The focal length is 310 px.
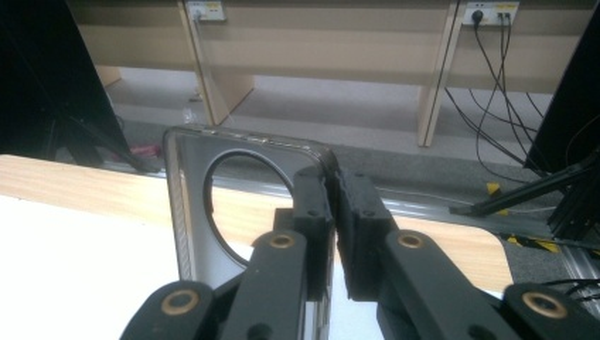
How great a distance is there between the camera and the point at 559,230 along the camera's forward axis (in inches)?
41.85

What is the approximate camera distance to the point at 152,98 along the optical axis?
2218mm

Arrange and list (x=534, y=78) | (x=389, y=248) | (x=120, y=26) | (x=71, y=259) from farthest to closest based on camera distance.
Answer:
(x=120, y=26), (x=534, y=78), (x=71, y=259), (x=389, y=248)

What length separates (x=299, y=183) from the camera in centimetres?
9.4

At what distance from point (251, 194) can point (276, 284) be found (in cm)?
37.2

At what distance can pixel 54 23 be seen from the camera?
3.572 feet

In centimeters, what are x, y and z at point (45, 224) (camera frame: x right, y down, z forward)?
(-30.8, 6.6, 37.0)

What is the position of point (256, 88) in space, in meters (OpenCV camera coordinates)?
(-0.316, -0.602, 2.267)

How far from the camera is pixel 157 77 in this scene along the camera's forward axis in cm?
251.0

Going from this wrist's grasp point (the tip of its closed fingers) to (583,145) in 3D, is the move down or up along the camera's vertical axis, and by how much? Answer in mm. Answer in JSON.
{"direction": "up", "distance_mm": 94}

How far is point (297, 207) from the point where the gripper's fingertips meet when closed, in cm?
3.2

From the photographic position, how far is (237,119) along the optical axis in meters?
1.919

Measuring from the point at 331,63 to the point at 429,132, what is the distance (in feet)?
1.996

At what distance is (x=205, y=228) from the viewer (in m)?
0.146

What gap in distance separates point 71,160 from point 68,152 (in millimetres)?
42

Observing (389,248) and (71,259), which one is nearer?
(389,248)

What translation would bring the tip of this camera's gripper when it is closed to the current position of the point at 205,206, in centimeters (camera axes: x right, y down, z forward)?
(-5.1, 1.0, 2.7)

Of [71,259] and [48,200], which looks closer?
[71,259]

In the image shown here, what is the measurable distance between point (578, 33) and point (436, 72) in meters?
0.486

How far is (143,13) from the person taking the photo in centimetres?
150.6

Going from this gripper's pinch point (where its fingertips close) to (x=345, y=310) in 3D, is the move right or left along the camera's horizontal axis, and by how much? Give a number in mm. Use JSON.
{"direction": "right", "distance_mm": 32}

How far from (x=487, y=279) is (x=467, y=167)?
1338mm

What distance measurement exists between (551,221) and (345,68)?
1039mm

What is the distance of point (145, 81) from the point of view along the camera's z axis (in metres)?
2.454

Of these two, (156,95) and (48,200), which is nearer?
(48,200)

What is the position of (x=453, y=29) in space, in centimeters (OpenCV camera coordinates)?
(61.8, -56.8, 122.8)

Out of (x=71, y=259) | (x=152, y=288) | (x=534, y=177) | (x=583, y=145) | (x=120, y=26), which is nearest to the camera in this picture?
(x=152, y=288)
